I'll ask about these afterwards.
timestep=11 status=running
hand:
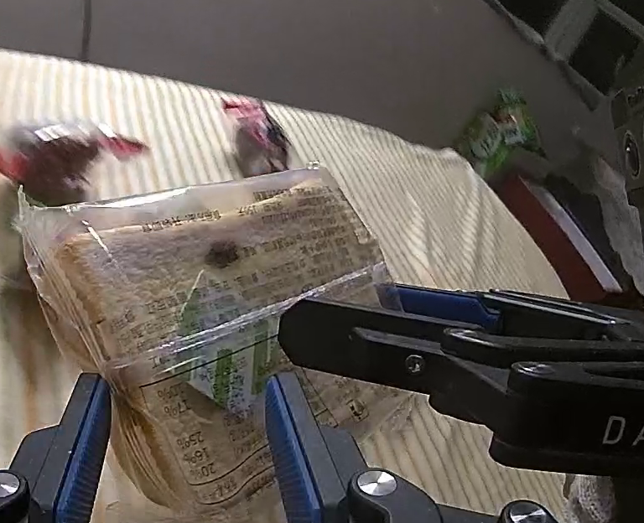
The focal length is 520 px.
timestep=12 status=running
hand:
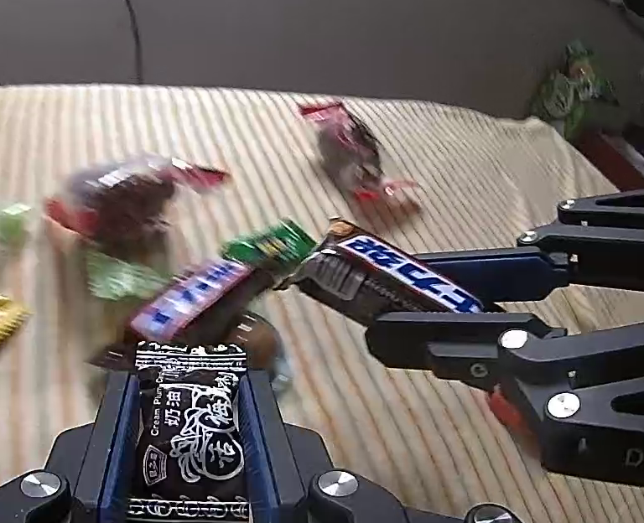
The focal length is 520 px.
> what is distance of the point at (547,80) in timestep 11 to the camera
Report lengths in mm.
Approx. 1019 millimetres.
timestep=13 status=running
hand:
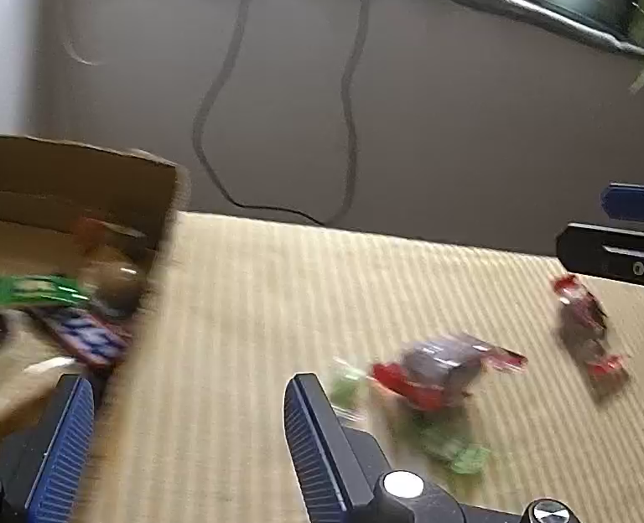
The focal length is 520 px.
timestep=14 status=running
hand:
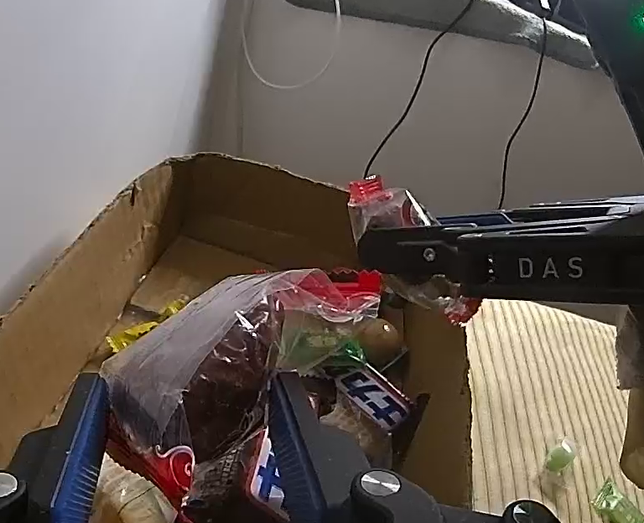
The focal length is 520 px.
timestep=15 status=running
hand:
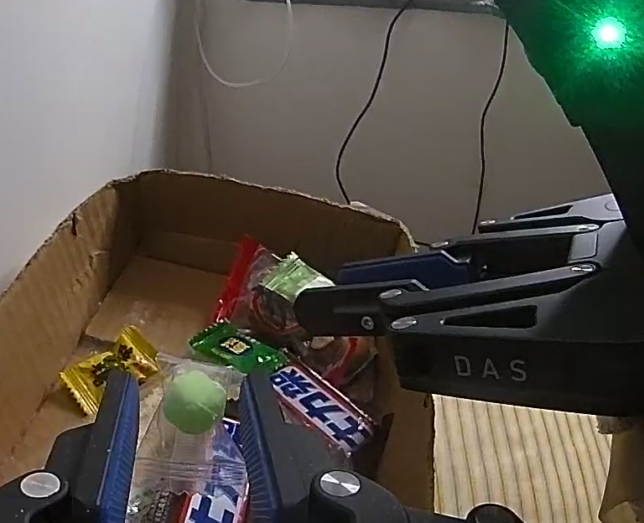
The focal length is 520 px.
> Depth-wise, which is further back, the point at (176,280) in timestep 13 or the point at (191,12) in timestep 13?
The point at (191,12) in timestep 13.
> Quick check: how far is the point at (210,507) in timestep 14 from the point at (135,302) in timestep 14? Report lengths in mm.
Approx. 151 millimetres.
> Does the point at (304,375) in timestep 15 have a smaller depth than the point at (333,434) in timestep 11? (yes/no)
No.
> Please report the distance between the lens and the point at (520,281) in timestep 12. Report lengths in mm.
Approx. 168 millimetres.
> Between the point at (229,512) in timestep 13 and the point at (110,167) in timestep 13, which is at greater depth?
The point at (110,167) in timestep 13.
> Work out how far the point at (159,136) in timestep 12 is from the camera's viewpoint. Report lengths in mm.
Approx. 291 millimetres.
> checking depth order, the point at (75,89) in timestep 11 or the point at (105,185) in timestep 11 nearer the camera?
The point at (105,185) in timestep 11.
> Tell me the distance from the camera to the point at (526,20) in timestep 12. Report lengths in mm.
Approx. 800 millimetres.
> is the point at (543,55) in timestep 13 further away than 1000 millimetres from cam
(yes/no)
No.
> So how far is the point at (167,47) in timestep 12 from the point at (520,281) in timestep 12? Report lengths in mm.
Approx. 593 millimetres.
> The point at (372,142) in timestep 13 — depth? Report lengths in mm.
Approx. 681 millimetres.
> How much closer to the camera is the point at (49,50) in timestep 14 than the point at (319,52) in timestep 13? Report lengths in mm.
402 millimetres.
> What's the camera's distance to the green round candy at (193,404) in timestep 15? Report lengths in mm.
Approx. 118 millimetres.
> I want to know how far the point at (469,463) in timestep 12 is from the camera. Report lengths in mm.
Approx. 199 millimetres.
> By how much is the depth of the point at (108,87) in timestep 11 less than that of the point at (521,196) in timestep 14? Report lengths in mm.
344 millimetres.
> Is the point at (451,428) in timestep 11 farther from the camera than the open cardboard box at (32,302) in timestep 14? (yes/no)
Yes.
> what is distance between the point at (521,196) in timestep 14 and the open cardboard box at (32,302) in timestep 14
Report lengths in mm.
Approx. 641 millimetres.
